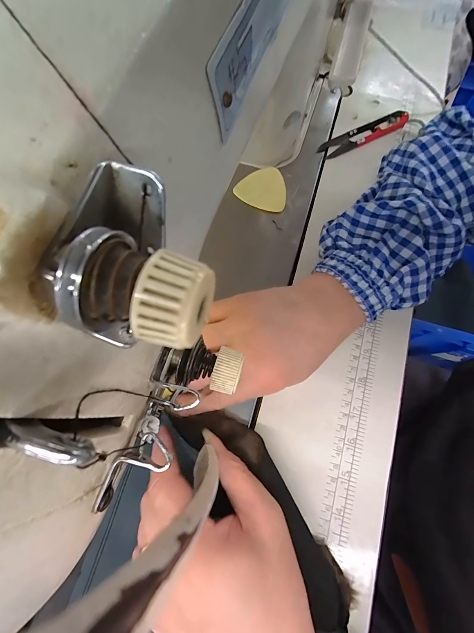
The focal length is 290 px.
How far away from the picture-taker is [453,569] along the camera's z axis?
0.702 feet

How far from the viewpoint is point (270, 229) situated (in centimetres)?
29.6

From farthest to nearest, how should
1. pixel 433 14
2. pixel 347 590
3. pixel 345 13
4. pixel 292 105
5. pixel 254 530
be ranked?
1. pixel 433 14
2. pixel 345 13
3. pixel 292 105
4. pixel 347 590
5. pixel 254 530

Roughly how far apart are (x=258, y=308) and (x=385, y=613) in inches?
14.60

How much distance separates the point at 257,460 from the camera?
202 millimetres

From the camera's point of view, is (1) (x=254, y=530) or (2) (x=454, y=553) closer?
(1) (x=254, y=530)

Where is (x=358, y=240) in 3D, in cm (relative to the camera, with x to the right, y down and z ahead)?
(9.7, -6.0, 22.7)

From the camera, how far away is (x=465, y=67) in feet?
1.512

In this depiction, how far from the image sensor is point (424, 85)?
0.327 m

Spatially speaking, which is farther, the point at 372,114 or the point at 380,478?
the point at 372,114

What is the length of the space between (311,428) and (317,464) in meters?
0.028

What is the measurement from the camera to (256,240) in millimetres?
312

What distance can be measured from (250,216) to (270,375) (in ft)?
0.582

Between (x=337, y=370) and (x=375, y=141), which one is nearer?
(x=337, y=370)

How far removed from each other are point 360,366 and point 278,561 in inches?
6.20

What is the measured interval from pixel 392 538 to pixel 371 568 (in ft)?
0.453

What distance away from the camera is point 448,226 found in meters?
0.208

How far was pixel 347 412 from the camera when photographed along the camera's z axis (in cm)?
24.1

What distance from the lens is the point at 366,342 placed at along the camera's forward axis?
10.17 inches

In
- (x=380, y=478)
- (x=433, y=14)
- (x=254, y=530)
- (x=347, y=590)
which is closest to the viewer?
(x=254, y=530)

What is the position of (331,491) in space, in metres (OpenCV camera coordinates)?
(0.076, 0.138, 0.225)

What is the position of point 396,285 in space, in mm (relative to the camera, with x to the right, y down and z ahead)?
(121, -23, 216)

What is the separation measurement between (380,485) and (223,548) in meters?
0.146
